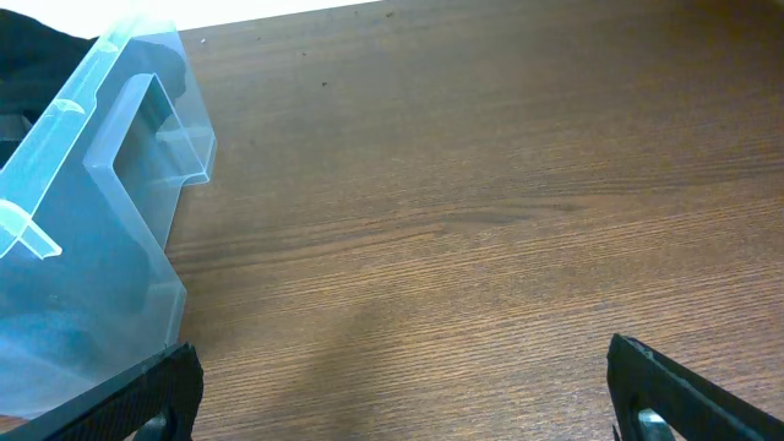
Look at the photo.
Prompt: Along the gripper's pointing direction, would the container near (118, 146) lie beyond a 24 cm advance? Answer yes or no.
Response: no

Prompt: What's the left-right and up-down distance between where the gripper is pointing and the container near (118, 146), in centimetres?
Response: The move is 13.5 cm left and 2.3 cm up.

